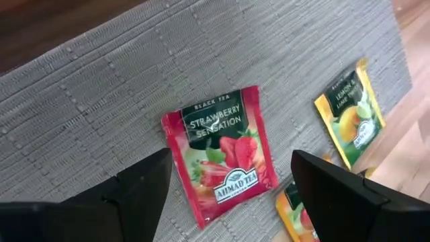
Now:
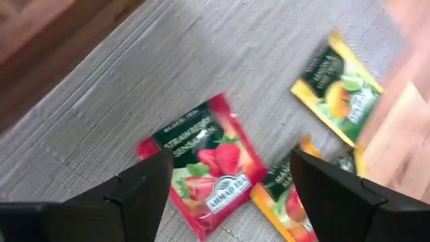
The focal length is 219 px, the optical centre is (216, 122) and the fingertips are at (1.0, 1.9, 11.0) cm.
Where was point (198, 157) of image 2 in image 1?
[219, 143]
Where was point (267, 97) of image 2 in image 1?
[292, 102]
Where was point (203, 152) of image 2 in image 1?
[225, 140]
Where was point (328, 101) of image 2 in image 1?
[341, 122]
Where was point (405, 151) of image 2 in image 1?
[397, 183]
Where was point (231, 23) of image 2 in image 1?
[281, 21]
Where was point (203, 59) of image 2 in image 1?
[247, 47]
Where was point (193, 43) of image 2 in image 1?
[243, 28]
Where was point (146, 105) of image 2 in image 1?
[182, 76]
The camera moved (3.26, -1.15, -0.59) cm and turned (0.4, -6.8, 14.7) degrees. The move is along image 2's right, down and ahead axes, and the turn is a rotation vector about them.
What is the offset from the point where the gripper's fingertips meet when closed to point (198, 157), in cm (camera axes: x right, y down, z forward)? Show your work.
In image 1: (219, 143)
Lens distortion: small
With the camera's turn undone = (219, 143) rotated by (-0.4, 6.8, -14.7) degrees = (250, 140)
Parallax in x = 250 - 198 = 52 px
Pixels from centre = 250 - 216 = 34 px
Depth = (focal length · move right - pixels from centre · move ahead) / parallax = (219 · 3.26 - 34 · (-0.59)) / 52 = (713.94 - (-20.06)) / 52 = 734 / 52 = 14.1 cm
Right of the camera = (x - centre x) · depth / focal length = (198 - 216) · 14.1 / 219 = -1.2 cm
Down from the camera = (y - centre y) · depth / focal length = (157 - 122) · 14.1 / 219 = 2.3 cm
Offset = (right, down, depth) - fingertips = (-1.2, 2.3, 14.1) - (1.0, 1.9, 11.0) = (-2.2, 0.4, 3.1) cm
Would closing now pinch that exact spot? no
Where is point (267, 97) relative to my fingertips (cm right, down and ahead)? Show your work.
In image 1: (292, 102)
Lens distortion: small
With the camera's turn undone = (292, 102) rotated by (-0.4, 6.8, -14.7) degrees = (314, 80)
Parallax in x = 314 - 267 = 47 px
Pixels from centre = 314 - 216 = 98 px
Depth = (focal length · move right - pixels from centre · move ahead) / parallax = (219 · 3.26 - 98 · (-0.59)) / 47 = (713.94 - (-57.82)) / 47 = 771.76 / 47 = 16.4 cm
Right of the camera = (x - centre x) · depth / focal length = (267 - 216) · 16.4 / 219 = 3.8 cm
Down from the camera = (y - centre y) · depth / focal length = (97 - 122) · 16.4 / 219 = -1.9 cm
Offset = (right, down, depth) - fingertips = (3.8, -1.9, 16.4) - (1.0, 1.9, 11.0) = (2.8, -3.8, 5.4) cm
Would closing now pinch that exact spot? no
